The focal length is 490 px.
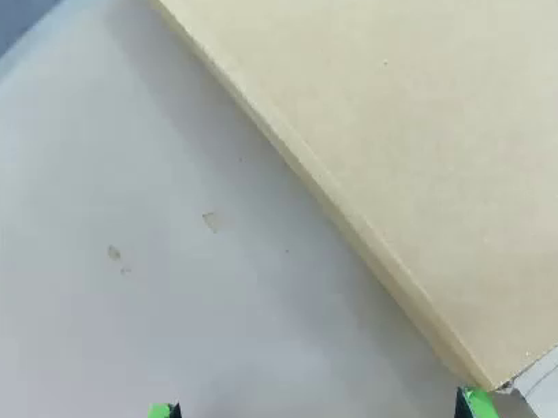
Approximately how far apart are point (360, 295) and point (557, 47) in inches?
5.84

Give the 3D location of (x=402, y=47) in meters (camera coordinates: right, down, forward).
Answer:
(0.036, -0.049, 0.139)

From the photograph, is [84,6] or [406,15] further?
[84,6]

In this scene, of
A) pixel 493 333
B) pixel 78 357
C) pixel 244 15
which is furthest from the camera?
pixel 78 357

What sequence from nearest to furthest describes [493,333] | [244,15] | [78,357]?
1. [493,333]
2. [244,15]
3. [78,357]

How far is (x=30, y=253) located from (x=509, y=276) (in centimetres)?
26.5

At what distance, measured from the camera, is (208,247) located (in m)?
0.255

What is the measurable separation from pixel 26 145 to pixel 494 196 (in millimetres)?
283

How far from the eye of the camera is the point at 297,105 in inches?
5.66

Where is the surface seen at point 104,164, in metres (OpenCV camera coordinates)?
(-0.102, -0.028, 0.279)

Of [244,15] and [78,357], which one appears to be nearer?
[244,15]

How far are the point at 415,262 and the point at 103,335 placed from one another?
194mm

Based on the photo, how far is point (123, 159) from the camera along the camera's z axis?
0.908ft

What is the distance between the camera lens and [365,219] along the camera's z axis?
132 millimetres

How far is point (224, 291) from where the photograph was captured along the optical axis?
0.248 m

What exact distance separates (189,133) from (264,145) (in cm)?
4.5

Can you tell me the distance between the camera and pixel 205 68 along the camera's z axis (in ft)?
0.913

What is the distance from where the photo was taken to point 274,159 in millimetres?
258

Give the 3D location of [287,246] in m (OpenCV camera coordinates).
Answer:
(0.004, 0.019, 0.247)

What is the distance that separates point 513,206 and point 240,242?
15.6cm

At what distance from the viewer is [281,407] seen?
0.754ft

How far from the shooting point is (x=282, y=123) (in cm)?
14.4

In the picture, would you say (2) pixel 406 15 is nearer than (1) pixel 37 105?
Yes
